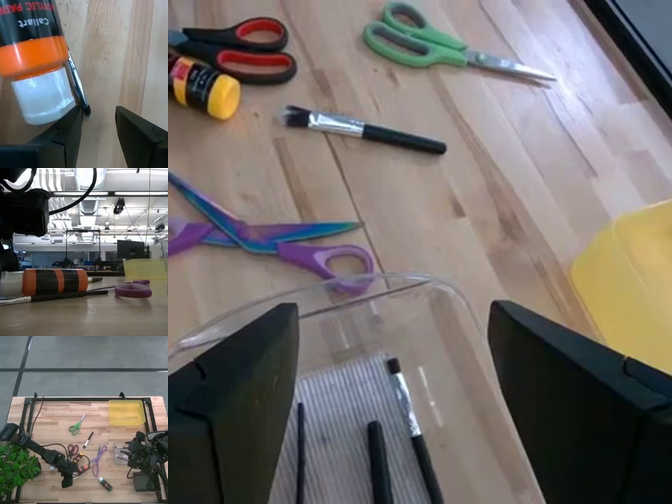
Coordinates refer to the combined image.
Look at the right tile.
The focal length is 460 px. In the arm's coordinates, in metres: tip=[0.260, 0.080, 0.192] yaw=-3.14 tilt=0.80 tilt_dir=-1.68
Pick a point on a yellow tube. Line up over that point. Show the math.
Yellow tube: pixel (174, 73)
Going straight down, the gripper lands at: (343, 412)
Offset right in the image ~ -0.136 m
Offset up in the image ~ 0.235 m
Image right, in the arm's axes = (cos(yaw), sin(yaw)) = (cos(-3.14), sin(-3.14)) = (-1.000, -0.002)
Image up, in the arm's axes = (-sin(yaw), cos(yaw)) = (0.002, -1.000)
Move = offset right * image right + offset up * image up = -0.136 * (-1.000, -0.002) + 0.235 * (0.002, -1.000) = (0.136, -0.235) m
New position = tip + move = (0.260, 0.080) + (0.136, -0.235) = (0.396, -0.155) m
Distance to move = sqrt(0.136**2 + (-0.235)**2) = 0.272 m
Lined up before the move (within 0.02 m)? 0.272 >= 0.02, so no
